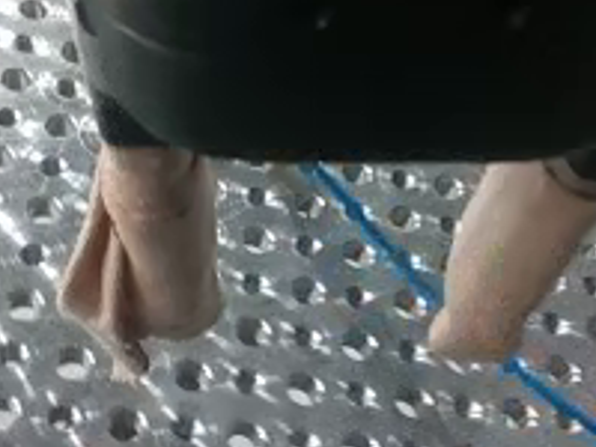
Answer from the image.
Prompt: What is the depth value of pixel (x=61, y=433), in m?
Response: 0.205

Prompt: Which one is more in the foreground, pixel (x=567, y=415) or pixel (x=25, y=409)?
Response: pixel (x=25, y=409)

Prompt: Let me know the depth of pixel (x=61, y=37). In m, please.
Response: 0.269

Prompt: How far does the camera sit from pixel (x=64, y=371), in m?
Response: 0.213

Prompt: Say whether pixel (x=412, y=245) is located less than 0.1 metres from the camera that shot this.
Response: nope

